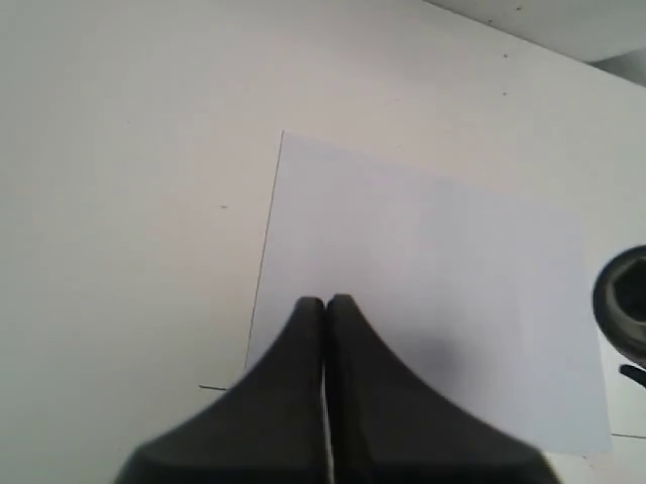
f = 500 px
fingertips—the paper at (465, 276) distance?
approx. 34.6 centimetres

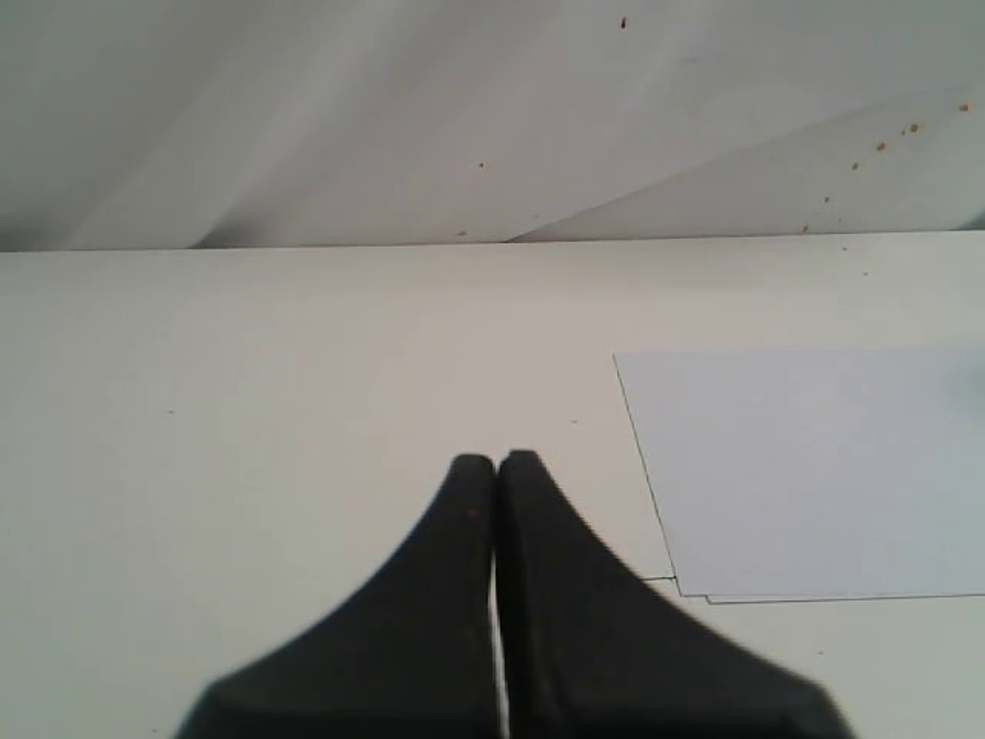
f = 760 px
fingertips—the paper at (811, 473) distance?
approx. 36.0 centimetres

